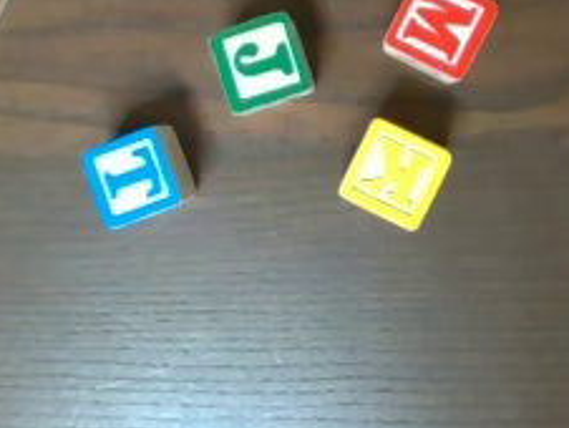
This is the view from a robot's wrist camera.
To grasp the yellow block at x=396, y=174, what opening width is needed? About 0.030 metres.
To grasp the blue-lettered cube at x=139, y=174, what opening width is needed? About 0.035 metres.
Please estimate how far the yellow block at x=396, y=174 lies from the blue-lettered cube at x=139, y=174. About 0.091 metres.
